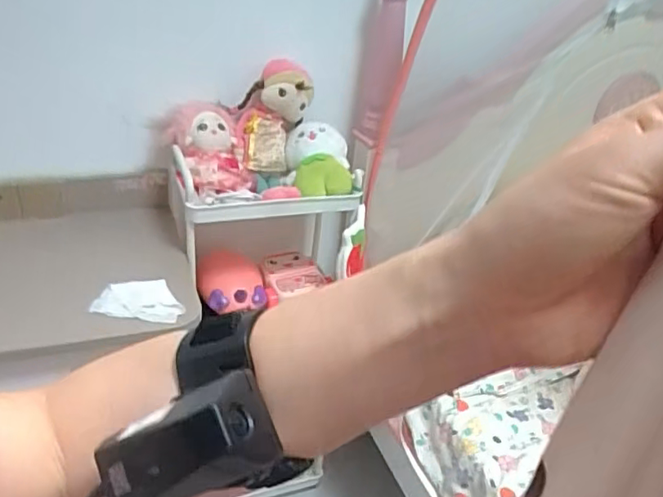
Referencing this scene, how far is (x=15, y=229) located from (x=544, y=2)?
114.4 cm

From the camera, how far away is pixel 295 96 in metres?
1.139

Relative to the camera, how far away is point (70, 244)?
1164 millimetres

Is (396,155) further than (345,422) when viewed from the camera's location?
Yes

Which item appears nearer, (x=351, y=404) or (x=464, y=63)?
(x=351, y=404)

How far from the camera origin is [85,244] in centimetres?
116.4

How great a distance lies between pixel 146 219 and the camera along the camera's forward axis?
1.267 meters

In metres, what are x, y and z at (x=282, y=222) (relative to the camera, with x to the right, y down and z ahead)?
(-0.097, -0.051, 1.145)

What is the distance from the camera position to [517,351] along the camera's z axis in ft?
0.662

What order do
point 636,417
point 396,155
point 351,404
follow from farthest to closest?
1. point 396,155
2. point 351,404
3. point 636,417

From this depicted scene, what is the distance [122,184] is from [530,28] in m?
0.892

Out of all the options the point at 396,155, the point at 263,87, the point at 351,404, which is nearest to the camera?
the point at 351,404

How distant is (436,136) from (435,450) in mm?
639

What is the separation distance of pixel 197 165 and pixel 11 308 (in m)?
0.522

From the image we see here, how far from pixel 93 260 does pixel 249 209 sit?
1.198 ft

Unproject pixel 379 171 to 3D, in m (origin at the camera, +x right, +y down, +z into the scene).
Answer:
(0.106, -0.170, 1.292)

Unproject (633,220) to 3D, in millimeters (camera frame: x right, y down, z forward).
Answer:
(88, -8, 174)

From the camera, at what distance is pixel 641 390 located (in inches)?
7.27

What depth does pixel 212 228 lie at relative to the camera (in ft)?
3.643

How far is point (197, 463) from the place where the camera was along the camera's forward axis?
195 millimetres

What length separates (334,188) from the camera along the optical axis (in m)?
1.142

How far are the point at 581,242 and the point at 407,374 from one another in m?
0.078

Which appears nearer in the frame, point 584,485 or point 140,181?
point 584,485
